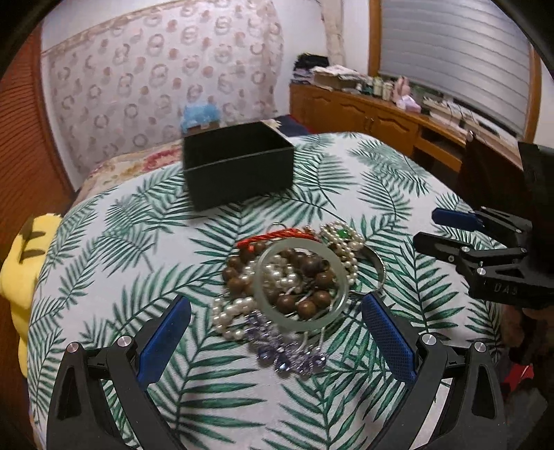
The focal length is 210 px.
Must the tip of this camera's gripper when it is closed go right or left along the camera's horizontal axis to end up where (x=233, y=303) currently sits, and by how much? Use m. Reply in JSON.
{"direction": "left", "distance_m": 0.034}

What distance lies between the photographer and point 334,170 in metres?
0.301

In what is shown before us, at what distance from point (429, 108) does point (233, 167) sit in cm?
171.0

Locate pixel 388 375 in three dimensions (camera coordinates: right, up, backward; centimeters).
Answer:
(8.0, -10.1, -11.3)

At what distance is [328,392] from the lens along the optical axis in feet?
0.363

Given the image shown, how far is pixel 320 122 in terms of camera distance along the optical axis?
174.3 cm

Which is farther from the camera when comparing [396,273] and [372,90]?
[372,90]

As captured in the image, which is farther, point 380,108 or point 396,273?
point 380,108

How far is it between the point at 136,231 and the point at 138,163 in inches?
43.06

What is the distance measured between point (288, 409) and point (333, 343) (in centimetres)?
5.8

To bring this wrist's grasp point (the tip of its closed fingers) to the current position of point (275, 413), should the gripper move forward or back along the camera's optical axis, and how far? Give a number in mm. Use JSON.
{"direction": "back", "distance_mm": 29}

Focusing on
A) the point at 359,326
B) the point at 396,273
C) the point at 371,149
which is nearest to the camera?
the point at 359,326

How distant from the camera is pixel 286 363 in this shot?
11.8 centimetres

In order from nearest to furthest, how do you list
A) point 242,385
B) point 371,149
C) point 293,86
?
point 242,385 < point 371,149 < point 293,86

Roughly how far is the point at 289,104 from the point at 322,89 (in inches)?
23.95

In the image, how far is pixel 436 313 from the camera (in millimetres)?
142

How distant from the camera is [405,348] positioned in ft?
0.204

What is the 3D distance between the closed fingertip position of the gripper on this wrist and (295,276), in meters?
0.033

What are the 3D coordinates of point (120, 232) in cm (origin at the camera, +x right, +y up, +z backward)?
(-19.7, 0.4, -21.6)

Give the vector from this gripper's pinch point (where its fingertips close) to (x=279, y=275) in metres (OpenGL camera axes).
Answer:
(0.002, 0.006, -0.020)

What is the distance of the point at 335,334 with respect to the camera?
0.459 ft

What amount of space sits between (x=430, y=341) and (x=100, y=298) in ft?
0.837

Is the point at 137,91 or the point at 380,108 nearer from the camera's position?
the point at 380,108

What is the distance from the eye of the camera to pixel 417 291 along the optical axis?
16.0cm

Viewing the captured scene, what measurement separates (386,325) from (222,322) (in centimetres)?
10.9

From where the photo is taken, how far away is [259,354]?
0.123 metres

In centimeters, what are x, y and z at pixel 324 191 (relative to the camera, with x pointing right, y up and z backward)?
(6.0, 5.5, -26.1)
